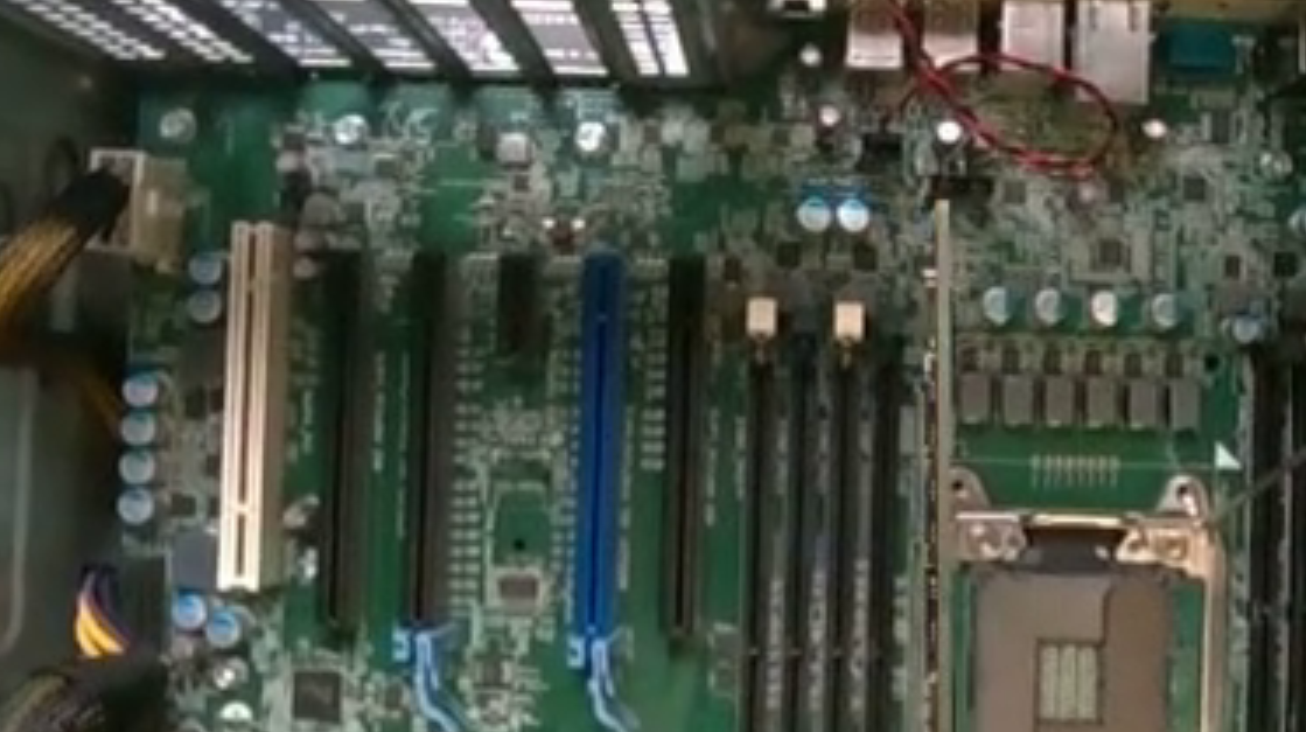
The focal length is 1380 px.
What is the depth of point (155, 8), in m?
0.283
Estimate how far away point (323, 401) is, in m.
0.334
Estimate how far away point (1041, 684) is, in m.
0.338
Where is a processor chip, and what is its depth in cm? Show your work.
Location: (1073, 649)
Opposite edges: (975, 686), (1167, 692)
Size in pixels = √((1167 - 975)² + (692 - 686)²) = 192 px
Physical size ≈ 4.8 cm
Distance = focal length × physical size / size in pixels = 1380 × 4.8 / 192 = 34.5 cm
